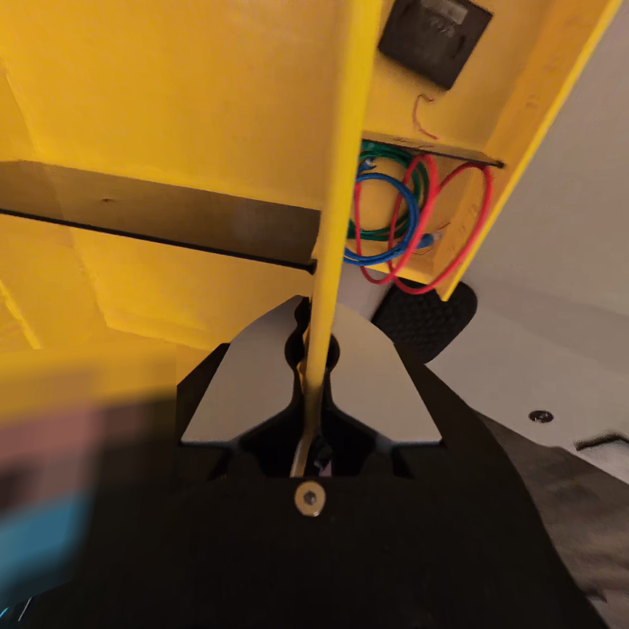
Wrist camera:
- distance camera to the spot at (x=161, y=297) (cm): 20.3
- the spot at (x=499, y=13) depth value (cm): 23.5
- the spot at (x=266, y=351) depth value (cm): 9.2
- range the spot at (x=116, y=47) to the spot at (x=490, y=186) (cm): 26.6
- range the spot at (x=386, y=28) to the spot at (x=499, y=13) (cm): 9.8
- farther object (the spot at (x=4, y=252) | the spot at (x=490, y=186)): spot at (x=490, y=186)
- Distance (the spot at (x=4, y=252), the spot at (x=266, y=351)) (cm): 18.8
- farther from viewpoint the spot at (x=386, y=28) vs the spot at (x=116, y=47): spot at (x=386, y=28)
